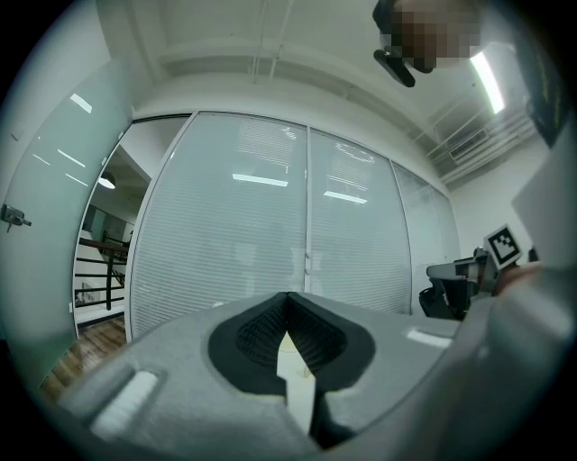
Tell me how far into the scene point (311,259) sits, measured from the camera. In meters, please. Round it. It's roughly 0.81 m from the lens.
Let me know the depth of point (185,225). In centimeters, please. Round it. Around 68 cm.
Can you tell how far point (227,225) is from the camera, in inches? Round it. I'd estimate 29 in.
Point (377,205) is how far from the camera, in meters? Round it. 1.07 m from the camera.
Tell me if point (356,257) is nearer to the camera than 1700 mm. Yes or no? yes
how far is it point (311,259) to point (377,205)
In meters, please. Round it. They're about 0.79 m apart.
